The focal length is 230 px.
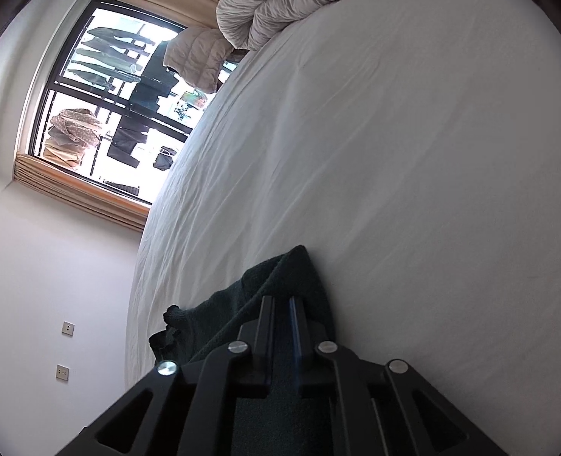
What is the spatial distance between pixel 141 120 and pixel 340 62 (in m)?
2.52

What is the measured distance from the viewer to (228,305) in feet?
0.61

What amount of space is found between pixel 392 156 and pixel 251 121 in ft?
0.92

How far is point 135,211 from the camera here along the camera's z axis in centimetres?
218.1

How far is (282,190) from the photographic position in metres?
0.20

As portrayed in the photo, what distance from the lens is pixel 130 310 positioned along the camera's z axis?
0.74m

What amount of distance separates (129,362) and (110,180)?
346.2 centimetres

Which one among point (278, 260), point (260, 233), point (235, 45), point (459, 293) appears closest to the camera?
point (459, 293)

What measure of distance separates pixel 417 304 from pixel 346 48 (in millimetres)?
288

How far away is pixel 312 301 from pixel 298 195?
0.09 metres

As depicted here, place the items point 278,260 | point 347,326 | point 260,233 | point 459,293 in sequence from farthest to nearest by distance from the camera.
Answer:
1. point 260,233
2. point 278,260
3. point 347,326
4. point 459,293

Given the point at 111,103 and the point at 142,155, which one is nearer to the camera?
the point at 111,103

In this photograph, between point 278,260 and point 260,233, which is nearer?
point 278,260

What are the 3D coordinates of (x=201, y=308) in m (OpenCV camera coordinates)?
(-0.080, 0.080, 0.217)

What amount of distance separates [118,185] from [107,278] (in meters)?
2.03

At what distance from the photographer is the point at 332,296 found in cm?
12.2

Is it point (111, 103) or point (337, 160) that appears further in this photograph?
point (111, 103)

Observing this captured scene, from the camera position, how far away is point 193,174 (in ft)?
1.75

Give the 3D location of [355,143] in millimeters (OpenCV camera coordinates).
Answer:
(52, -60, 152)

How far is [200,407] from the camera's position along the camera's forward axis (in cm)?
4.5

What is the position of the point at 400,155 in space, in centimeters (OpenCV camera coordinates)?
(7.0, -4.3, 11.9)

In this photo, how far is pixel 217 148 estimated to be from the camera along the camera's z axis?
1.465ft

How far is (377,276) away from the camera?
0.347 feet
